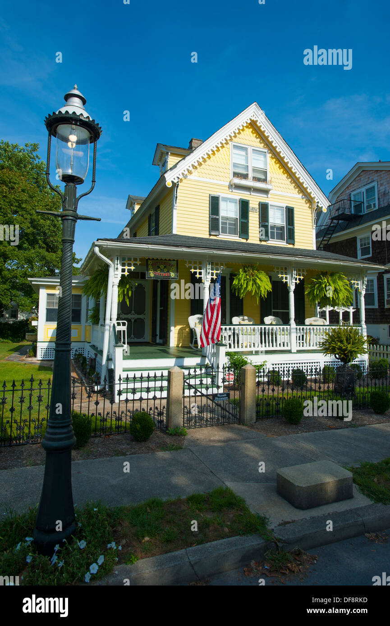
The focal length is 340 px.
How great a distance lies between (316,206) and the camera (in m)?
16.8

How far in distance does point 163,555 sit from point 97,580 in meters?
0.61

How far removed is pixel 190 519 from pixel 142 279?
12936 millimetres

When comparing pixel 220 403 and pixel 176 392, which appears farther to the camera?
pixel 220 403

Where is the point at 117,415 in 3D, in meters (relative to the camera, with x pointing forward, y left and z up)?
(7.79, 1.77, -2.34)

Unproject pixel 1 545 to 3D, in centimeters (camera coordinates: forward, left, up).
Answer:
(312, 178, -213)

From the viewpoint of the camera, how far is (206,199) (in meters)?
14.6

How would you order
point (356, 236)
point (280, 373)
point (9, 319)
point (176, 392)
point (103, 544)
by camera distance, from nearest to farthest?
point (103, 544)
point (176, 392)
point (280, 373)
point (356, 236)
point (9, 319)

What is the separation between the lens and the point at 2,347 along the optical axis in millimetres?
24750

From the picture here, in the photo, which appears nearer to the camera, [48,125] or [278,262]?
[48,125]

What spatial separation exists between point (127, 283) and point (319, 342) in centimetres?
719

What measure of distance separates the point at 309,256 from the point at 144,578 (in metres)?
11.7

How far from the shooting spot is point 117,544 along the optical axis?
3273 mm

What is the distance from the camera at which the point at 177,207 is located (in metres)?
14.2

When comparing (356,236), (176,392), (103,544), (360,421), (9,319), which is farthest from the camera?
(9,319)

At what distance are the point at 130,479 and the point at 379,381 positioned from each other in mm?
8536

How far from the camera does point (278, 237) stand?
52.4ft

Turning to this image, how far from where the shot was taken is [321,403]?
8352 mm

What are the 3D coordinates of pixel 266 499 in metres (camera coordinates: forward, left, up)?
(4.25, -0.89, -2.33)

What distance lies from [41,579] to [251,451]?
3.82 metres

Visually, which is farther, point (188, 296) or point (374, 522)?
point (188, 296)

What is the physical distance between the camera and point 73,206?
3504 mm

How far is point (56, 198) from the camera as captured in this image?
33.7 metres
